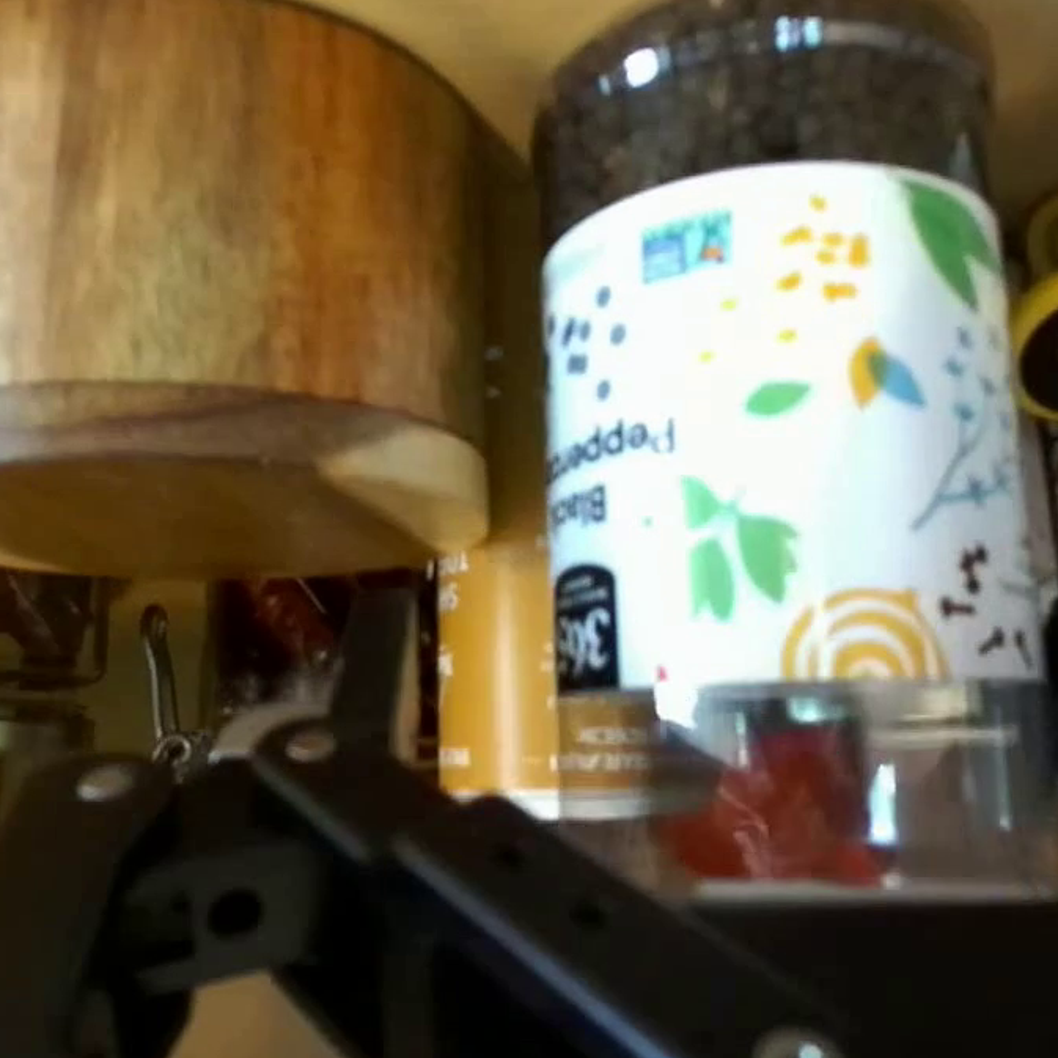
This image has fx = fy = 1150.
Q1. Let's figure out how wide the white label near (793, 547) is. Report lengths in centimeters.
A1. 6.1 cm

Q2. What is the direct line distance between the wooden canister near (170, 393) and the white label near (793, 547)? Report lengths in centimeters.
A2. 7.7 cm

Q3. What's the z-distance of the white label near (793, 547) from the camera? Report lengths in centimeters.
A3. 13.8 cm

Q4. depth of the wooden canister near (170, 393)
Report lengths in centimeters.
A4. 14.0 cm

